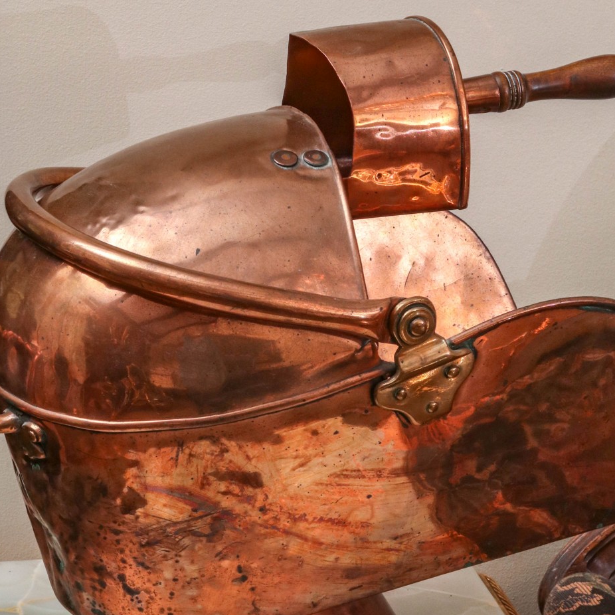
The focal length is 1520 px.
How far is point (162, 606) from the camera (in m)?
0.929
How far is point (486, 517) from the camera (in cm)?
93.0
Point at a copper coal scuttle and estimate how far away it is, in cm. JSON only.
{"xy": [304, 400], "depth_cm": 87.6}
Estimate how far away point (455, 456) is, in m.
0.913
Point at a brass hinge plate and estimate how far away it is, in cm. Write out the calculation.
Position in the image: (424, 380)
Edges: (384, 408), (469, 350)
Apparent span = √((469 − 384)² + (408 − 350)²) = 103 px
True span ≈ 6.1 cm
Depth = focal length × true span / apparent span = 1520 × 6.1 / 103 = 90.0 cm
